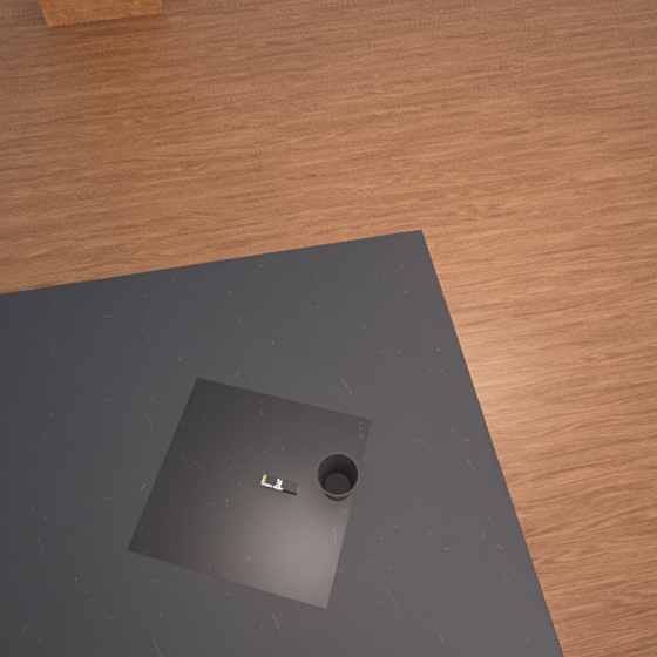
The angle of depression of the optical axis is 61°.
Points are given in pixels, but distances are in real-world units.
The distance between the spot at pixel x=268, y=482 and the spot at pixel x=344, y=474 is 5 inches.
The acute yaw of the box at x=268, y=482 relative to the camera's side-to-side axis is 16°.
